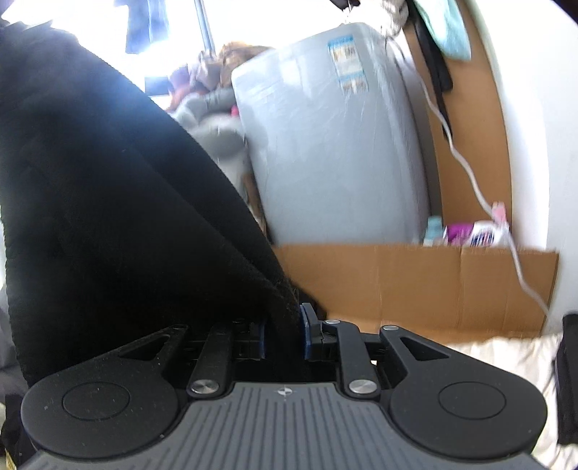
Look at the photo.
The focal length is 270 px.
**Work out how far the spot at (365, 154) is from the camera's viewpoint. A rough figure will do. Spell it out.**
fifty-seven centimetres

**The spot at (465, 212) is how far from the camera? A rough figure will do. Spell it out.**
sixty-eight centimetres

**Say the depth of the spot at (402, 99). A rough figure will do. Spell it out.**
fifty-nine centimetres

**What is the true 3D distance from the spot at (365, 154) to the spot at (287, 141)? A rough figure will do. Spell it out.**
twenty-one centimetres

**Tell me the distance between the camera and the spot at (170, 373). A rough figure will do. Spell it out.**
six centimetres

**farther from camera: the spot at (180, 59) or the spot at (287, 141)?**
the spot at (180, 59)

